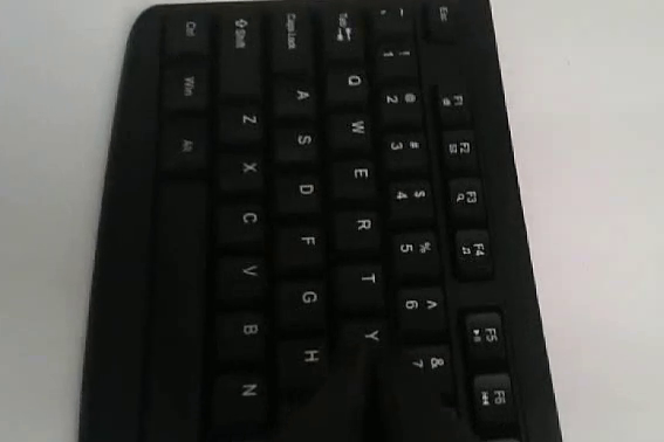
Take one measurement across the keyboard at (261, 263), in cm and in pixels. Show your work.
Real size ≈ 14.3 cm
Opposite edges: (92, 287), (524, 226)
Size in pixels = √((524 - 92)² + (287 - 226)²) = 436 px
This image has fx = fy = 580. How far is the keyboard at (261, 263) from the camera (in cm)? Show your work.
Distance from the camera = focal length × real size / size in pixels = 580 × 14.3 / 436 = 19.0 cm
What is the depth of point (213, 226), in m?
0.193
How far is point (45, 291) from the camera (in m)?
0.199
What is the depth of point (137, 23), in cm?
22.1
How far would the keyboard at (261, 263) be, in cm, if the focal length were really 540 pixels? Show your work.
Distance from the camera = focal length × real size / size in pixels = 540 × 14.3 / 436 = 17.7 cm
